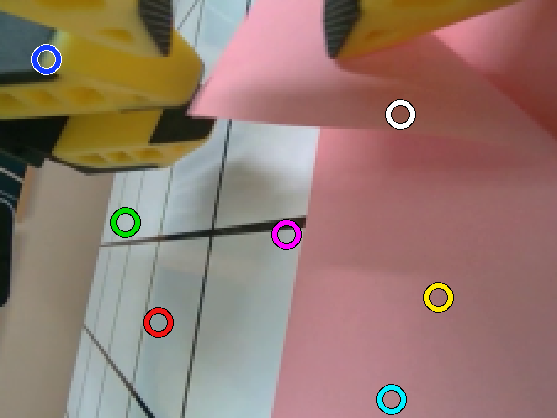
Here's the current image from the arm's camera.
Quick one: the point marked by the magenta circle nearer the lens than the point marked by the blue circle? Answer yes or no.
No.
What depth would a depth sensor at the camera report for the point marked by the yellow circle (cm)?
9.3 cm.
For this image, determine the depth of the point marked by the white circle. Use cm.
9.3 cm.
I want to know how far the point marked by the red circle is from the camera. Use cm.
26.1 cm.
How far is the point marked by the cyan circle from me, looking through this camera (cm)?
9.8 cm.
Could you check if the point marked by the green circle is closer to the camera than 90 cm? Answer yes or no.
Yes.
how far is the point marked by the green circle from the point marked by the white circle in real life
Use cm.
38.3 cm.
